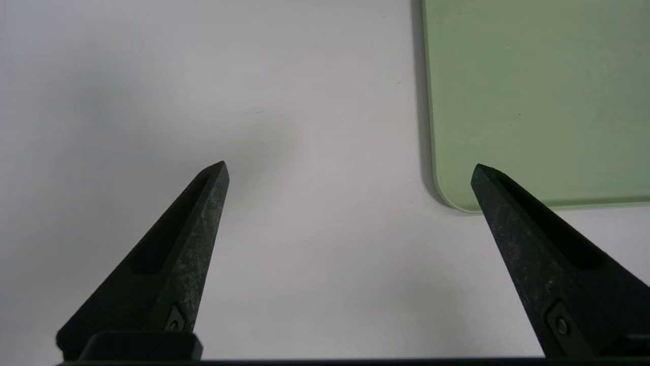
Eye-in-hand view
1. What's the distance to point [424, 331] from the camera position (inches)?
10.9 in
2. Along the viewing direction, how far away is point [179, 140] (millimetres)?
270 mm
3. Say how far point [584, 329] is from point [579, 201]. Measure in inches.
11.3 in
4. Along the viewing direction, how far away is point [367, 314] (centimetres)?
27.3 cm
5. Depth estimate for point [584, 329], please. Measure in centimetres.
7.0 cm
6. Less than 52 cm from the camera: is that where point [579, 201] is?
yes
